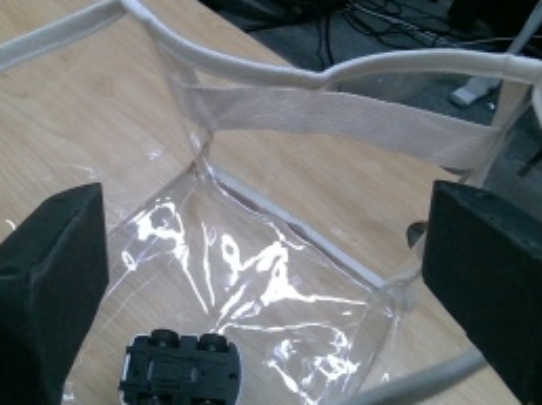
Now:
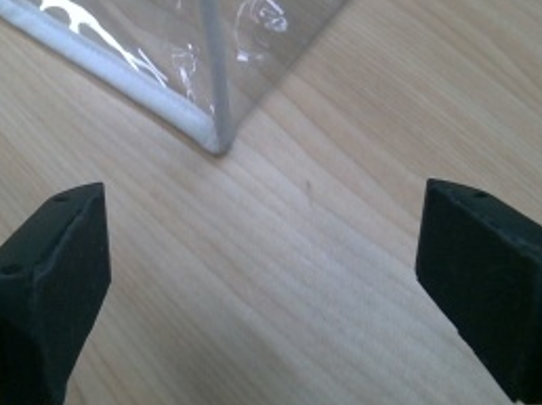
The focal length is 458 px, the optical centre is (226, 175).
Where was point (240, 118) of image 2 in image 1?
out of view
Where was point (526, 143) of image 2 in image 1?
out of view
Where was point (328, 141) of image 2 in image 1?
out of view
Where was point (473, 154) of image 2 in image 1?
out of view
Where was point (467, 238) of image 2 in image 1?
on the gripper
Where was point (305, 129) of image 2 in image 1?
out of view
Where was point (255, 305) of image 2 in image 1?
out of view
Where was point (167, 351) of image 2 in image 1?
out of view
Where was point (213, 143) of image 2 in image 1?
out of view
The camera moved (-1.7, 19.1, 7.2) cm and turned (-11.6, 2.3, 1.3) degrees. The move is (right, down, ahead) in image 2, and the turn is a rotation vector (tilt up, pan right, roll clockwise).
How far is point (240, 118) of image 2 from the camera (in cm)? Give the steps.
Match in image 1: out of view, so can't triangulate
Depth by eye ≈ 17.4 cm
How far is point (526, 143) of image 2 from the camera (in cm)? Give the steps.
Match in image 1: out of view, so can't triangulate
Depth by eye ≈ 19.3 cm
